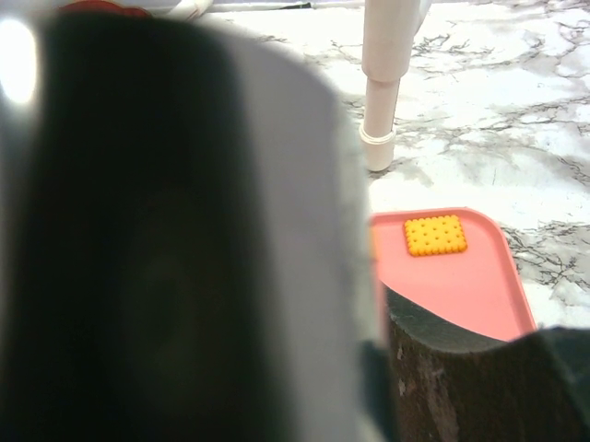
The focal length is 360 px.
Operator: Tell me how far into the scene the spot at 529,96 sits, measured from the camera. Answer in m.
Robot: 0.382 m
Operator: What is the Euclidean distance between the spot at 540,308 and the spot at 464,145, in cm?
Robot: 16.9 cm
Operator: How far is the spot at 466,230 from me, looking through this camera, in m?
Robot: 0.308 m
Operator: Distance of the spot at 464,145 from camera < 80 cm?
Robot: Yep
